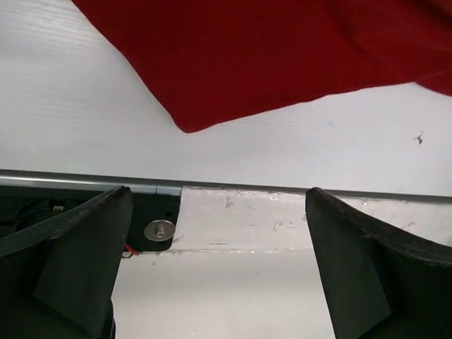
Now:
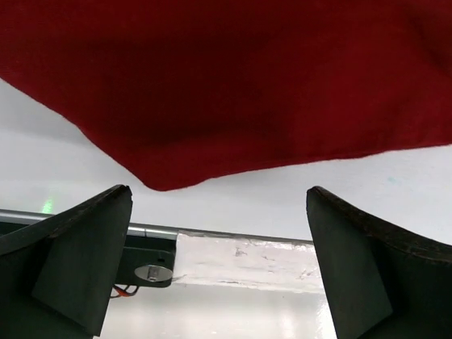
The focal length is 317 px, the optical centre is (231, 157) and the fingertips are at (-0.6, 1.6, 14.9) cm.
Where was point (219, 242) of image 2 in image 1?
[214, 195]
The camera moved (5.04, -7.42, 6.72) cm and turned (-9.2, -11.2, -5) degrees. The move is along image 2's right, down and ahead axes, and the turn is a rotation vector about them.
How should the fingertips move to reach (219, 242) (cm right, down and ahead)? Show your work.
Match in image 1: (214, 195)
Lens distortion: small
With the camera's turn undone = (214, 195) rotated by (9.2, 11.2, 5) degrees = (275, 145)
Disparity in y = 145 − 242 = -97 px
Pixels from centre = 145 − 157 = -12 px
Depth = (focal length × move down − pixels from centre × move ahead) / disparity = (317 × (-7.42) − (-12) × 6.72) / (-97) = (-2352.14 − (-80.64)) / (-97) = -2271.5 / (-97) = 23.4 cm
Right of the camera = (x − centre x) × depth / focal length = (219 − 231) × 23.4 / 317 = -0.9 cm
Down from the camera = (y − centre y) × depth / focal length = (242 − 157) × 23.4 / 317 = 6.3 cm
From the fingertips = (right, down, depth) − fingertips = (-0.9, 6.3, 23.4) − (-0.6, 1.6, 14.9) = (-0.3, 4.7, 8.5) cm
Between the fingers? no
